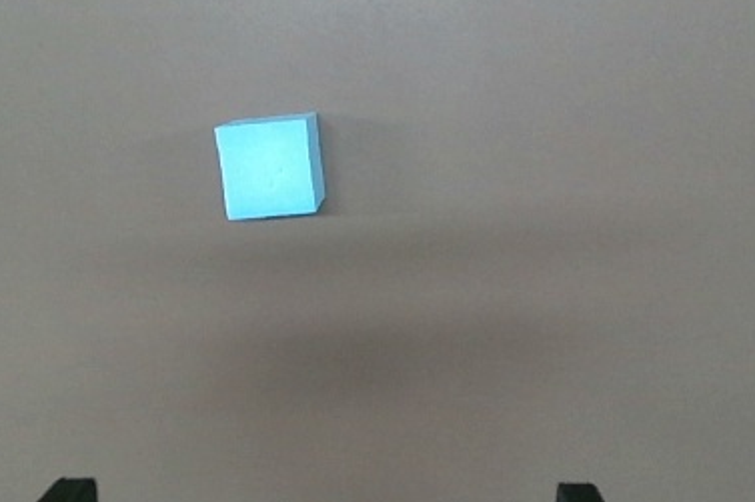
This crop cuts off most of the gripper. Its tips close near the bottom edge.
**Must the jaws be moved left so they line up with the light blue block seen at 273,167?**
yes

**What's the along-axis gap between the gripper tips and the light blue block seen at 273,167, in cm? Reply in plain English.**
Along the tool axis, the light blue block seen at 273,167 sits beyond the tool tip by 34.3 cm.

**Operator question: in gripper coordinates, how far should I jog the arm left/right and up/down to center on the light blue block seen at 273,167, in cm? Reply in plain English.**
The sideways and vertical offset from the gripper's axis to the light blue block seen at 273,167 is 5.8 cm to the left and 5.7 cm up.

